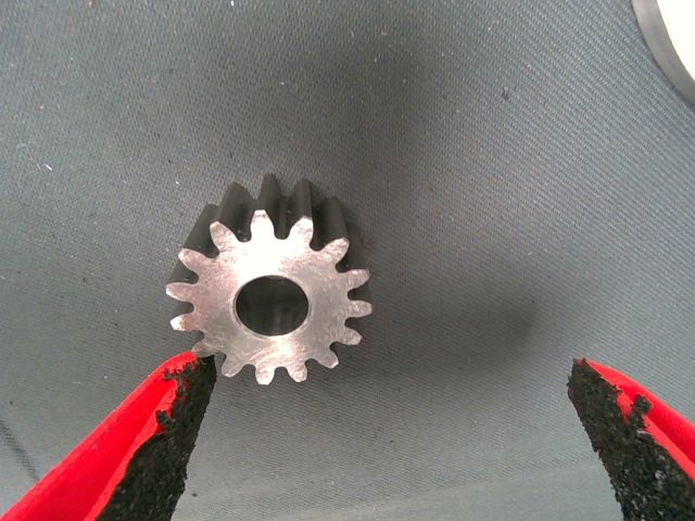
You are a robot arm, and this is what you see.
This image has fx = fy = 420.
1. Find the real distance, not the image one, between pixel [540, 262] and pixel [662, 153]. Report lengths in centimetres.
around 4.0 cm
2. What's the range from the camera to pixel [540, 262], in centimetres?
around 11.8 cm
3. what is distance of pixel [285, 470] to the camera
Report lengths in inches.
around 5.8 in
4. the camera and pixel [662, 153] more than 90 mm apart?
yes
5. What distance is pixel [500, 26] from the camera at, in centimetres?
around 8.9 cm
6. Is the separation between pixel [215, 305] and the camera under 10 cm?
yes
